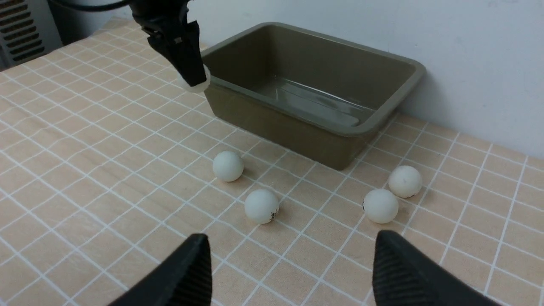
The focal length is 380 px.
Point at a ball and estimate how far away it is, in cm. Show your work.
Location: (380, 202)
Opposite edges: (363, 206), (398, 206)
Apparent size = 398 - 363 = 35 px
Actual size ≈ 3.9 cm
Depth = focal length * actual size / apparent size = 380 * 3.9 / 35 = 42.3 cm
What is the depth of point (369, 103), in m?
0.633
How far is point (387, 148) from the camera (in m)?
0.559
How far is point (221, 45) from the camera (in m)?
0.615
